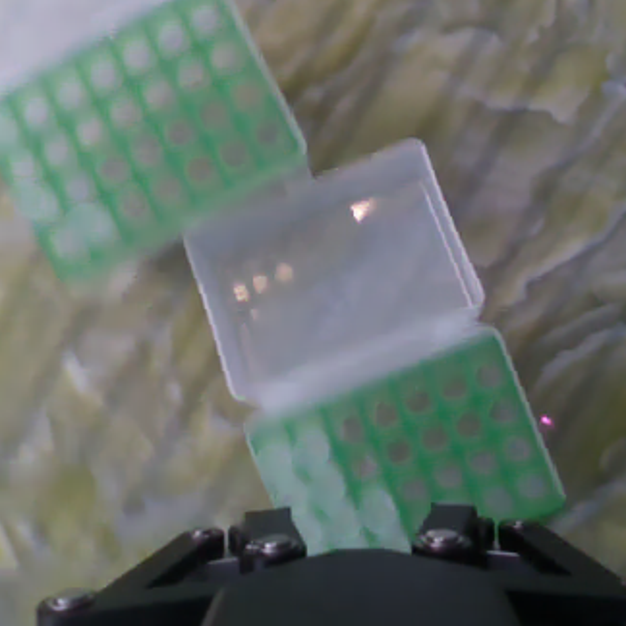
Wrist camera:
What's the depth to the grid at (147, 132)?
383 millimeters
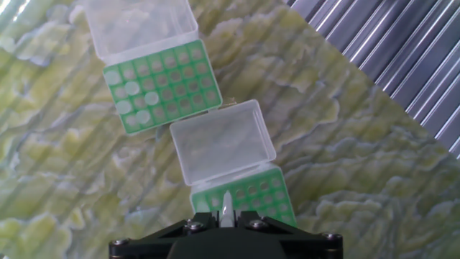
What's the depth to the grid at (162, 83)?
389 millimeters
